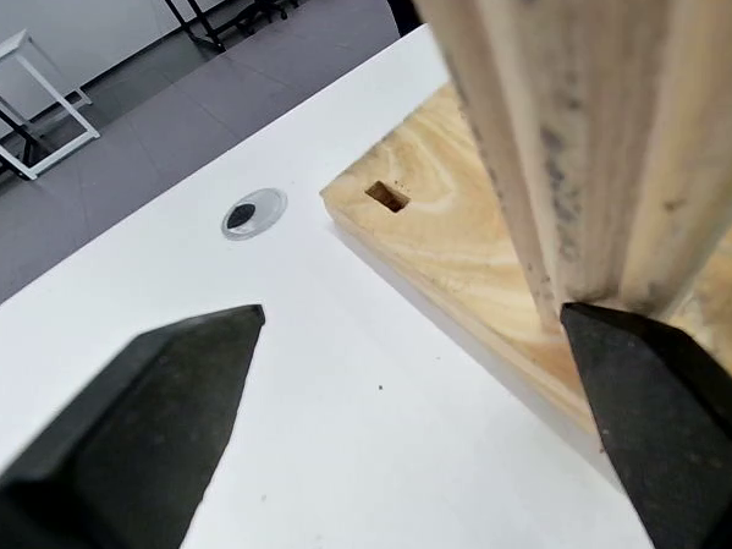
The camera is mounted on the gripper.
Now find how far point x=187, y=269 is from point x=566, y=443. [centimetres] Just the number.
29.3
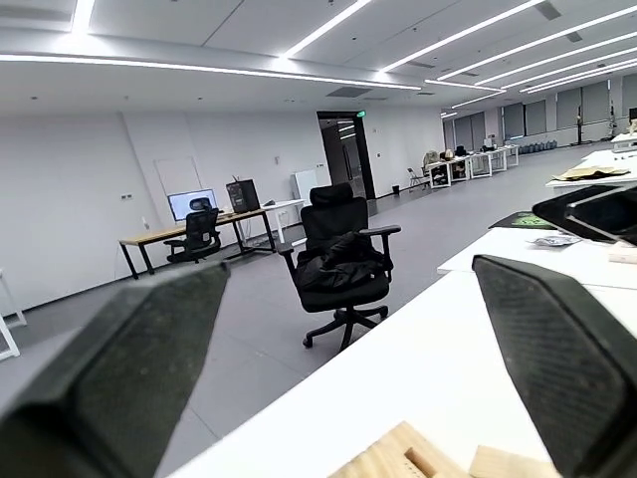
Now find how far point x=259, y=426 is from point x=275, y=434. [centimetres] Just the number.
2.7
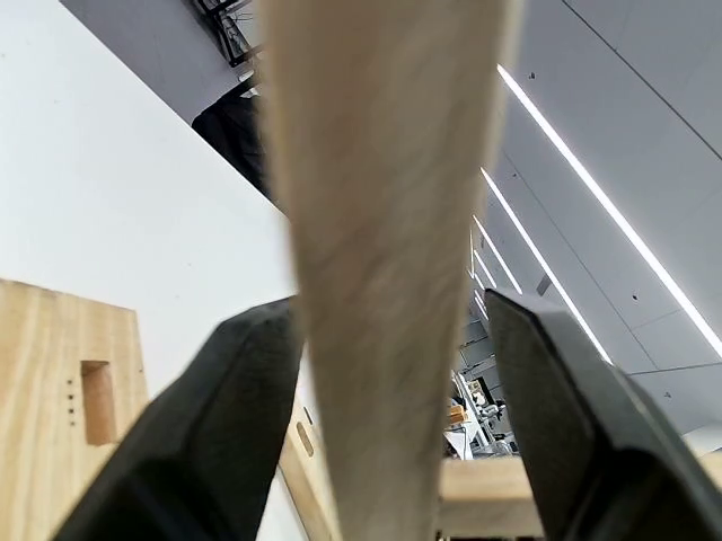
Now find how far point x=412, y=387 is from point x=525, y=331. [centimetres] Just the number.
2.7
